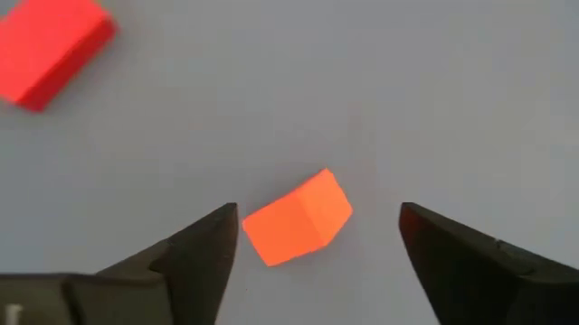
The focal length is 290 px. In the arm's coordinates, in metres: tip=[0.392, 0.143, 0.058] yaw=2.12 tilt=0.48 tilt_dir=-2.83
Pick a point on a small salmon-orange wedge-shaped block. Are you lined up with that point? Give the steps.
Small salmon-orange wedge-shaped block: at (298, 219)
Spot straight below the gripper: (305, 210)
Gap right in the image ≈ -0.004 m
Gap up in the image ≈ -0.005 m
Image right, in the arm's axes = (cos(yaw), sin(yaw)) = (cos(2.12), sin(2.12)) = (-0.522, 0.853)
Image up, in the arm's axes = (-sin(yaw), cos(yaw)) = (-0.853, -0.522)
Move = gap right · image right + gap up · image up = -0.004 · (-0.522, 0.853) + (-0.005) · (-0.853, -0.522) = (0.006, -0.001) m
Goal = tip + move = (0.392, 0.143) + (0.006, -0.001) = (0.398, 0.142) m
Length of the move = √(0.006² + (-0.001)²) = 0.006 m
Lined up (within 0.02 m)? 0.006 < 0.02, so yes
